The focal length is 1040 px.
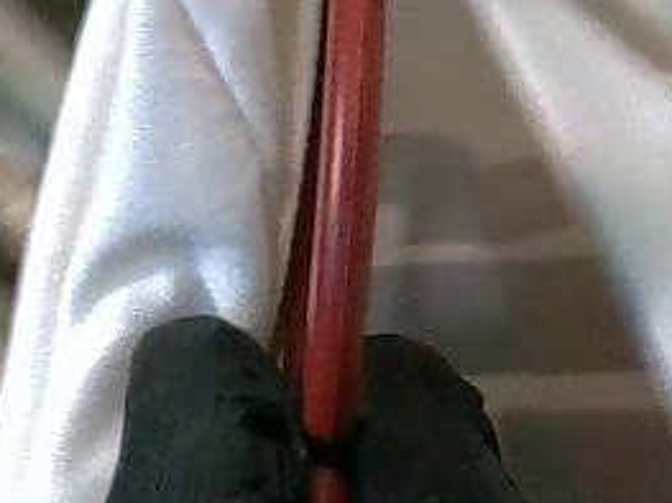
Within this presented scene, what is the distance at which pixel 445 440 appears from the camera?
0.07 meters

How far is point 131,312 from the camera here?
0.10m

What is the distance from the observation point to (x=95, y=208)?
10.5cm

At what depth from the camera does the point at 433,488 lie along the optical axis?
6.9 centimetres

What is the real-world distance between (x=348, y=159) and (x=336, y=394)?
0.02 meters

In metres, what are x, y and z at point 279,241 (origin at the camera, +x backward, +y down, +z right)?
(-0.104, -0.001, -0.006)

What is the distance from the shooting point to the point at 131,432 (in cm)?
7.4

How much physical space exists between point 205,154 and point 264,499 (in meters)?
0.05

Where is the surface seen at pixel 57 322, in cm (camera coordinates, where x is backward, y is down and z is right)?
(-10.4, 0.7, -2.9)

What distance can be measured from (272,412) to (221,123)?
4.1cm

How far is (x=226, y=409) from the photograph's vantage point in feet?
0.24

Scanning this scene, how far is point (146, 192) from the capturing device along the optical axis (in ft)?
0.34

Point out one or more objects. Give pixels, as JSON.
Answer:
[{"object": "thin red plastic hanger", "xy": [348, 131]}]

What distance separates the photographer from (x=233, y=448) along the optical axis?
2.70 inches
